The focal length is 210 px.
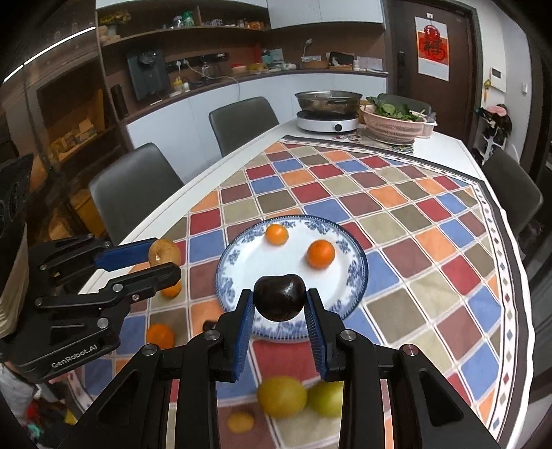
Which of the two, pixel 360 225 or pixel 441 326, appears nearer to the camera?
pixel 441 326

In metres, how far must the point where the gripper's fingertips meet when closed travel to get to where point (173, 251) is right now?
0.085

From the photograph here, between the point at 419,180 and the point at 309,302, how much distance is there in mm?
518

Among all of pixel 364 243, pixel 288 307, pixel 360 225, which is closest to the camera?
pixel 288 307

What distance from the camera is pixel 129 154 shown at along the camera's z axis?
686 mm

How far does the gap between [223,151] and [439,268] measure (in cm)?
85.4

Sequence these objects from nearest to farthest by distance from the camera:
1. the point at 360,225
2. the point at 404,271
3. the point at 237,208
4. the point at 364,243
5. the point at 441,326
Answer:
1. the point at 441,326
2. the point at 404,271
3. the point at 364,243
4. the point at 360,225
5. the point at 237,208

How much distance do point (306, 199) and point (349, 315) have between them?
0.258 m

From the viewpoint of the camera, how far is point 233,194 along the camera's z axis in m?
0.480

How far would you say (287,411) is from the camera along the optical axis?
0.146m

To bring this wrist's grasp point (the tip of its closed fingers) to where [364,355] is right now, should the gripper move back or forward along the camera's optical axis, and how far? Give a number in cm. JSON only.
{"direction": "back", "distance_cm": 6.7}

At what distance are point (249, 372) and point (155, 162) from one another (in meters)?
0.879

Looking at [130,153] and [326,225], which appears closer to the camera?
[326,225]

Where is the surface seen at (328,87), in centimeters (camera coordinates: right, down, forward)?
(43.9, -132.6, 150.6)

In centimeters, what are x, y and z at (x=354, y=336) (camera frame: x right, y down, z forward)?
(2.9, 3.8, 7.3)

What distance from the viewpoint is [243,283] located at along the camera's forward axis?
298 mm

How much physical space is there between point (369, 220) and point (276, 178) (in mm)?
249

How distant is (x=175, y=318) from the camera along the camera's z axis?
0.270 m

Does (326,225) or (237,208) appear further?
(237,208)

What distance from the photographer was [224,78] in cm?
118.8

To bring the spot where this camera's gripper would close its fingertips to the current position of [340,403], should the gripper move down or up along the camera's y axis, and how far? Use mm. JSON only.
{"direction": "down", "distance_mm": 110}

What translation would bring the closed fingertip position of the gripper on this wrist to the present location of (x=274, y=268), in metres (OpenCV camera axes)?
(-0.008, 0.009, 0.182)

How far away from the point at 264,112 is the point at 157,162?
562mm

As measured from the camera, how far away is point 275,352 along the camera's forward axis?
226mm

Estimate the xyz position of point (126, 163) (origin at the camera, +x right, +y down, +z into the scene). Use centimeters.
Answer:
(-63.1, -30.7, 67.6)

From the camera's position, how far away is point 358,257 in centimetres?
29.2

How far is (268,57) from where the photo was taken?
65.52 inches
